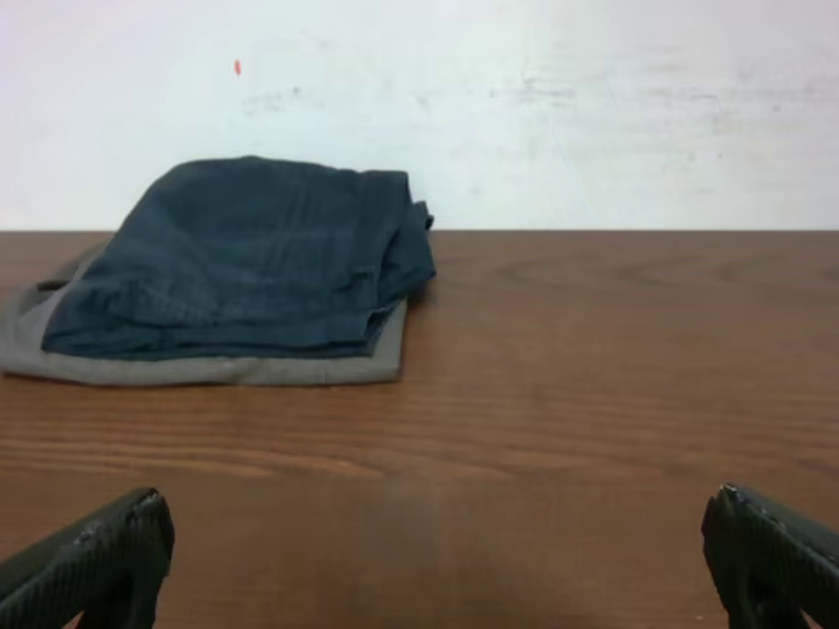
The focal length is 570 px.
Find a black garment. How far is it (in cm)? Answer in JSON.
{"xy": [264, 259], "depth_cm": 45.2}
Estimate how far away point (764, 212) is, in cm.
60.4
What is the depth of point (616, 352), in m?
0.422
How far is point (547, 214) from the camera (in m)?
0.605
